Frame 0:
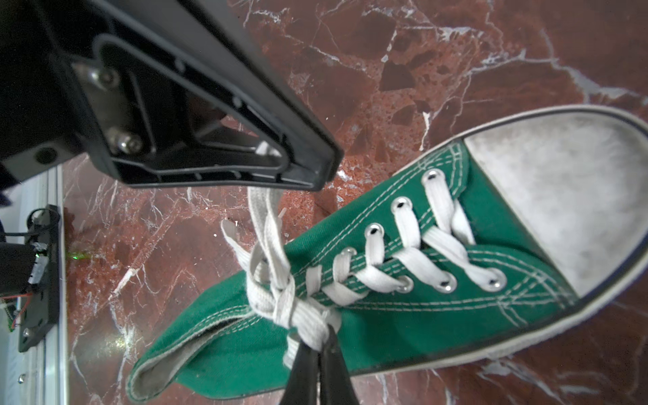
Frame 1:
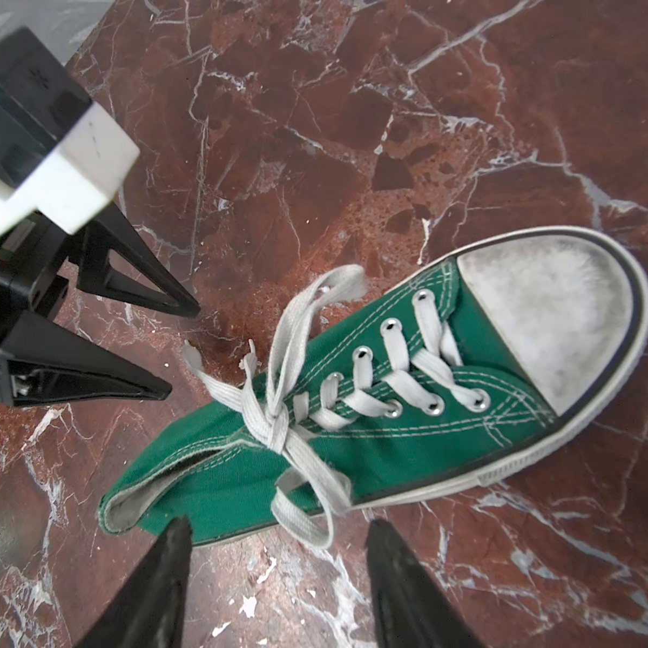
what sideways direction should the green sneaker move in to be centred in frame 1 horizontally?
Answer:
left
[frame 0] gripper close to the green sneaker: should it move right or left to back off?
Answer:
left
